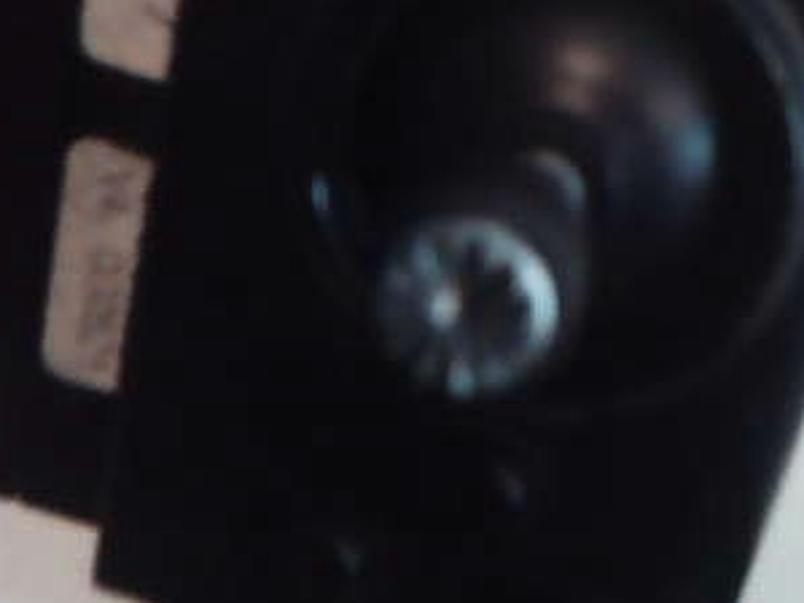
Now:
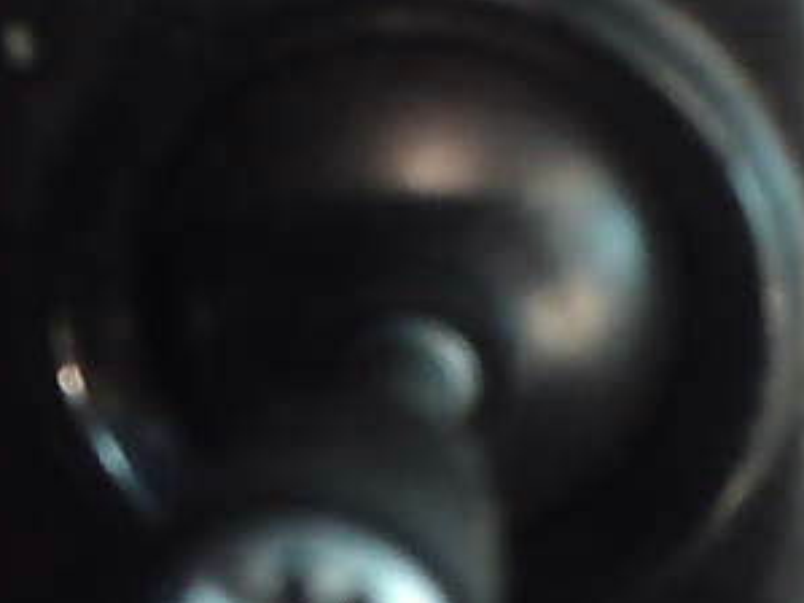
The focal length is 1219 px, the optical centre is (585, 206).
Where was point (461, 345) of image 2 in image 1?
[579, 178]
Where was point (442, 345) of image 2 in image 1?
[567, 175]
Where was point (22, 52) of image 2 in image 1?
out of view
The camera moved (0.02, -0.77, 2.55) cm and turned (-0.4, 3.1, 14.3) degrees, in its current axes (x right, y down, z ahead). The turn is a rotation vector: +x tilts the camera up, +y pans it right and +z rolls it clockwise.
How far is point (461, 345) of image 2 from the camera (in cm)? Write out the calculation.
Match in image 1: (579, 178)
Lens distortion: small
Without the rotation = (579, 178) rotated by (0.4, -3.1, -14.3) degrees = (506, 180)
Disparity in y = 180 - 345 = -165 px
Pixels from centre = 180 - 206 = -26 px
Depth = (focal length * move down - pixels from centre * move ahead) / disparity = (1219 * (-0.77) - (-26) * 2.55) / (-165) = (-938.63 - (-66.3)) / (-165) = -872.33 / (-165) = 5.3 cm
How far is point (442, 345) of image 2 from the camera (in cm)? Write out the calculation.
Match in image 1: (567, 175)
Lens distortion: small
Without the rotation = (567, 175) rotated by (0.4, -3.1, -14.3) degrees = (493, 180)
Disparity in y = 180 - 345 = -165 px
Pixels from centre = 180 - 206 = -26 px
Depth = (focal length * move down - pixels from centre * move ahead) / disparity = (1219 * (-0.77) - (-26) * 2.55) / (-165) = (-938.63 - (-66.3)) / (-165) = -872.33 / (-165) = 5.3 cm
